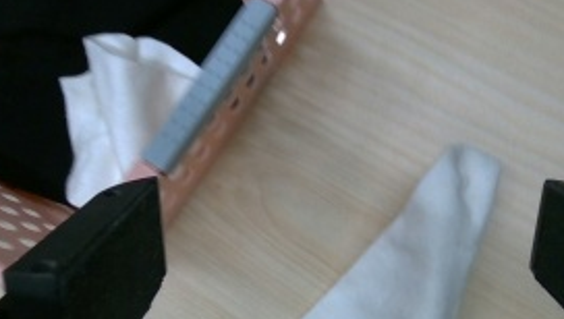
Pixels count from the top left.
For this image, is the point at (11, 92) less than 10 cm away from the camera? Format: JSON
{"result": false}
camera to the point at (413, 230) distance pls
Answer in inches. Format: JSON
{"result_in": 9.0}
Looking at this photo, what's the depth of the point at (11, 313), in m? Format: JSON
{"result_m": 0.063}
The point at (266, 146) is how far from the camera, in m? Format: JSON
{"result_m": 0.252}
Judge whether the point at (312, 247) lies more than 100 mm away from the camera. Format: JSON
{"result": true}
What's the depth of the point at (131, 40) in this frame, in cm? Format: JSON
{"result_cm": 24.5}
